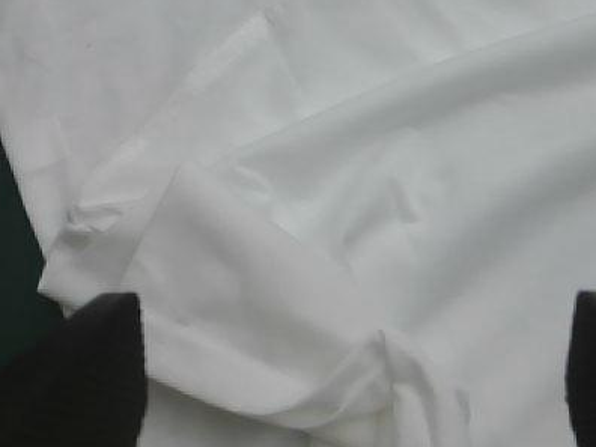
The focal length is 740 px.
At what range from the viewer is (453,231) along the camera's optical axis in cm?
31.5

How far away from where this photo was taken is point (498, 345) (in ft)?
1.006

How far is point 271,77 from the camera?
0.329m

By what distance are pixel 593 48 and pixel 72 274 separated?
247 millimetres

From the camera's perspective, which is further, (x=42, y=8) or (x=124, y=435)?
(x=42, y=8)

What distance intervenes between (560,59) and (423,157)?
81 mm

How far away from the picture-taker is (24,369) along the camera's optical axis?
0.096 metres

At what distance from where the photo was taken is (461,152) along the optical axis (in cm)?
32.2

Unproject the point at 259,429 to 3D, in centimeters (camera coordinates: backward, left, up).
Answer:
(-30.2, 1.4, -7.9)

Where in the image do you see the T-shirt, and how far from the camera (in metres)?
(556, 125), 0.324 metres

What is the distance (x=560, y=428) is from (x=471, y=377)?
0.040 meters

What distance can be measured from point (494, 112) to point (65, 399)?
266mm

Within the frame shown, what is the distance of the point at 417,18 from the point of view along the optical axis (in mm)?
334

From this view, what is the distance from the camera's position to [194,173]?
0.321 metres

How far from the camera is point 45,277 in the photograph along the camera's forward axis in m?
0.309

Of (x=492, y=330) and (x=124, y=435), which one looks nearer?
(x=124, y=435)

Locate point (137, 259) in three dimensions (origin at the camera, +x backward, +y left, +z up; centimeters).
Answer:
(-31.4, 6.5, -1.4)
